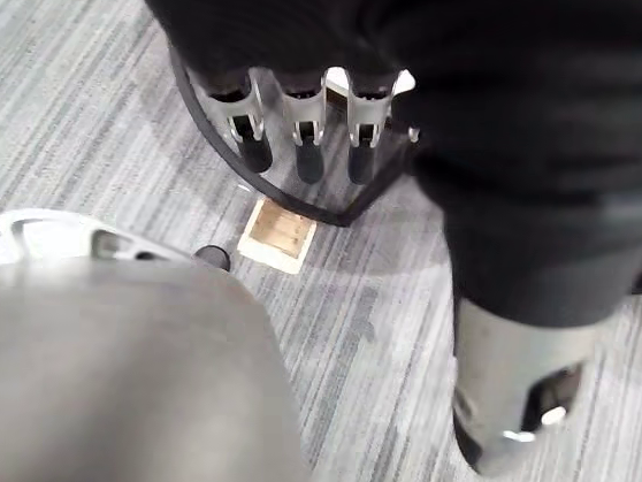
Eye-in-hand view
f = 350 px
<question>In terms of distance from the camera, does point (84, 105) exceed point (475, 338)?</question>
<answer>yep</answer>
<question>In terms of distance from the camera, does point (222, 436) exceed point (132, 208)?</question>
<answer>nope</answer>
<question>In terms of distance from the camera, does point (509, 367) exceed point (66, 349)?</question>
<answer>nope</answer>
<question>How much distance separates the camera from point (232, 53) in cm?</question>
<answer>It's about 9.0 cm away.</answer>
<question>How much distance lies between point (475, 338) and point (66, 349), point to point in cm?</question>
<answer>The distance is about 15.4 cm.</answer>
